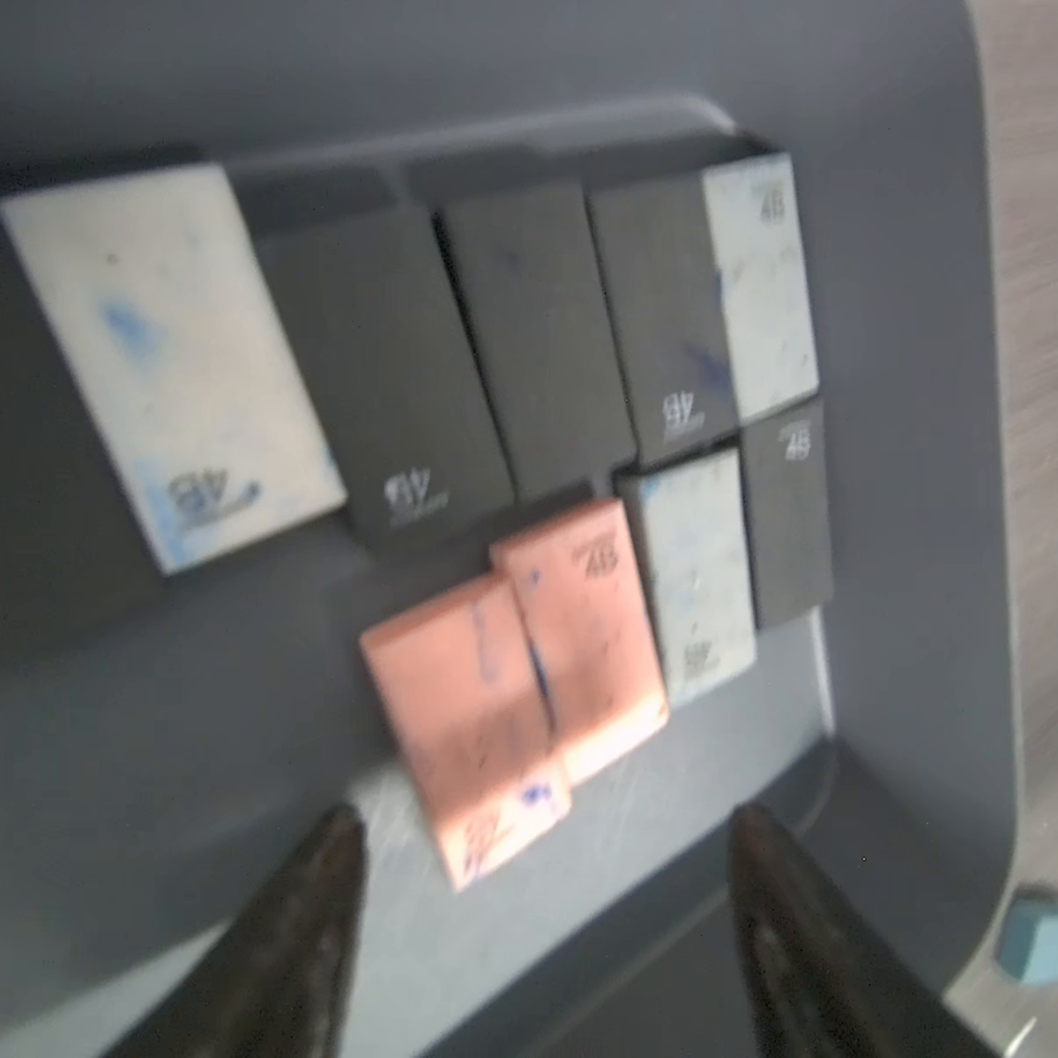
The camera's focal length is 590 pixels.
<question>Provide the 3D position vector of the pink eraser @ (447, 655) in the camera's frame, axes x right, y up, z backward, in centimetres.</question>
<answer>(-1.4, -2.1, -9.3)</answer>
